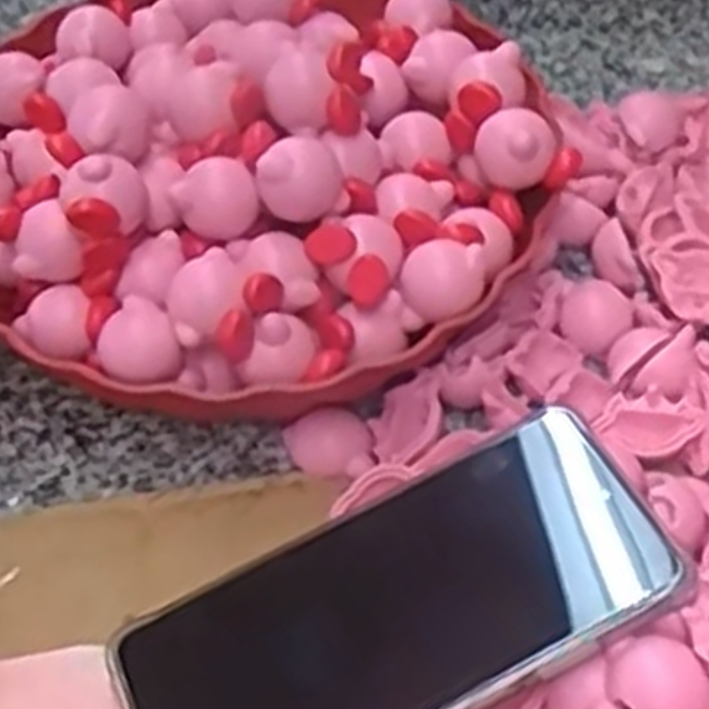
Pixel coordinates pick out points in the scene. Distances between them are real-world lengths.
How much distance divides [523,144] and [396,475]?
0.410 feet

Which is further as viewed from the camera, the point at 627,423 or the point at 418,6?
the point at 418,6

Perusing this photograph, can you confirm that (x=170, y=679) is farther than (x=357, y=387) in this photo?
No

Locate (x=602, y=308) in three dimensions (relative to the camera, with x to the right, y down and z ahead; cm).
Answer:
(9.1, -1.7, 46.3)

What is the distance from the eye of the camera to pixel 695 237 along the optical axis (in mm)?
470

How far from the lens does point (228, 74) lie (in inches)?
17.54

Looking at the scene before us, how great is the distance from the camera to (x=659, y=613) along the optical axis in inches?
14.22

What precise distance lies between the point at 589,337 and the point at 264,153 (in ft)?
0.457

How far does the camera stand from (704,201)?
0.491 meters

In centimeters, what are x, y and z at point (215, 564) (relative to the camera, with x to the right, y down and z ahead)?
(-4.4, 6.7, 40.1)

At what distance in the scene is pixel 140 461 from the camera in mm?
447

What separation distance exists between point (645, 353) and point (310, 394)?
120 millimetres

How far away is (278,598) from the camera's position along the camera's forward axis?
38.7 cm

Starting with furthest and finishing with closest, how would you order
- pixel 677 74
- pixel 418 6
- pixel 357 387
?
pixel 677 74
pixel 418 6
pixel 357 387

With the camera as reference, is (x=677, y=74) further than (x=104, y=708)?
Yes

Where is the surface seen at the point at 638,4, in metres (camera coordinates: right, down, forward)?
(0.137, -0.169, 0.604)

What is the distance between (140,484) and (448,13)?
8.97 inches

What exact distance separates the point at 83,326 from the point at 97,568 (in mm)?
80

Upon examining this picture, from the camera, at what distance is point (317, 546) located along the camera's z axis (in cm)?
39.5

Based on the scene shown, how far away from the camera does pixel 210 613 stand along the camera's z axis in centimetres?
38.9

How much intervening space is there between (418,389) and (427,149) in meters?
0.101

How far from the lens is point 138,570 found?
0.406 meters

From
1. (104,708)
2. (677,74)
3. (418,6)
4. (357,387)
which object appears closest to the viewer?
(104,708)
